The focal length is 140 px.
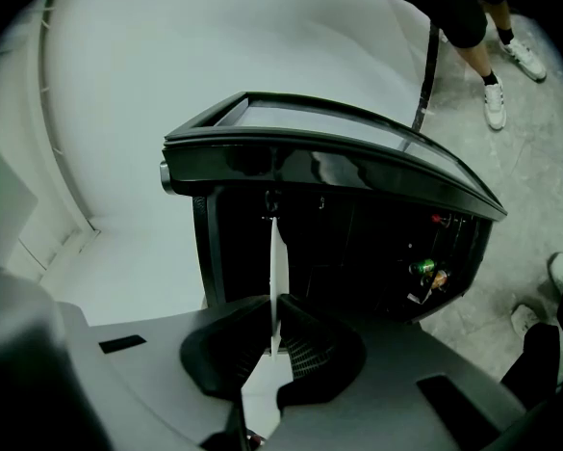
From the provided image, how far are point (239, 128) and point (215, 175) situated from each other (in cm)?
5.0

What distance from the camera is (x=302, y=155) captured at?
0.396ft

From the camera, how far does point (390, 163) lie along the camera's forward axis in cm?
13.1

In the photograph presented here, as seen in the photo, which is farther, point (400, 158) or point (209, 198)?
point (209, 198)

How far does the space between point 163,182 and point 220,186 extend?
67 mm

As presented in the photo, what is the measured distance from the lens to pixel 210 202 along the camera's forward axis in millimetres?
173

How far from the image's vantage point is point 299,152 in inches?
4.66

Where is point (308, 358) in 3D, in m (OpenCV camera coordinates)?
(0.018, 0.087, 0.075)

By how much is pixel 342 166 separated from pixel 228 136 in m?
0.11

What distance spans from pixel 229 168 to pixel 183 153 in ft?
0.14

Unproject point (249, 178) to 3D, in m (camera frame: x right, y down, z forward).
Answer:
(-0.031, -0.046, 0.137)

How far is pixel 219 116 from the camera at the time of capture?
16.0cm

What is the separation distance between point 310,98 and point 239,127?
1.290ft

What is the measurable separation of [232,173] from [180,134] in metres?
0.06

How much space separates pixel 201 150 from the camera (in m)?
0.11

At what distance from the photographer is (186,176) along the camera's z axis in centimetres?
12.4

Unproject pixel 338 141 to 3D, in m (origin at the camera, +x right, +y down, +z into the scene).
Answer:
(0.050, -0.074, 0.112)

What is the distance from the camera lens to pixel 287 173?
136 millimetres

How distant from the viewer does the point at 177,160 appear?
0.358ft
